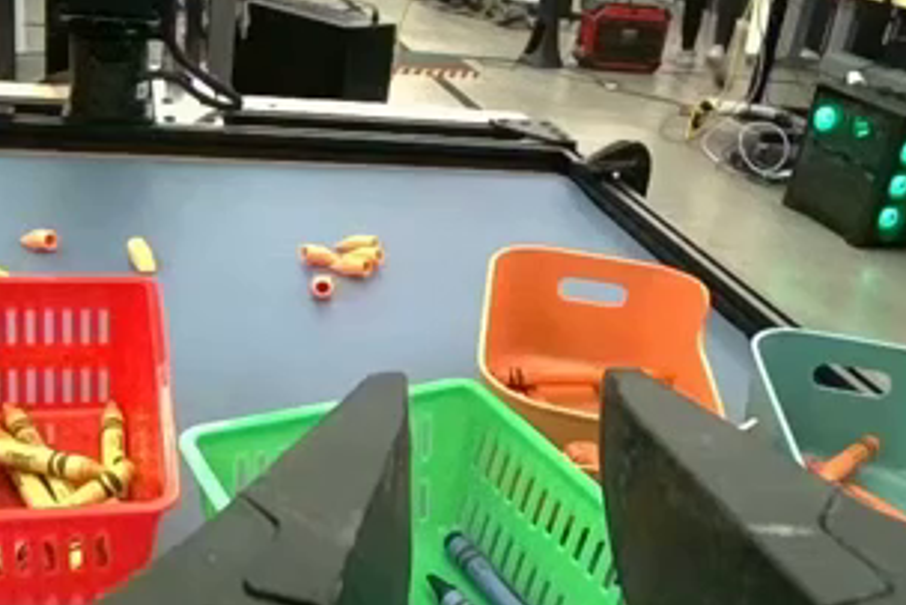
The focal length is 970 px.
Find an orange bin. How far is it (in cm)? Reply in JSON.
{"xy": [588, 314], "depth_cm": 47.9}
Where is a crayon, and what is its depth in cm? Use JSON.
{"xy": [463, 552], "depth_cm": 33.3}
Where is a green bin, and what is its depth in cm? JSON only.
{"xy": [496, 490], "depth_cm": 33.5}
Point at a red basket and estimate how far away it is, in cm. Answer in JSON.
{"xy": [61, 332], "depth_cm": 38.8}
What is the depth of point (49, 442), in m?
0.372
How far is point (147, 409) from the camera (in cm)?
34.1
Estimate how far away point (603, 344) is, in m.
0.481
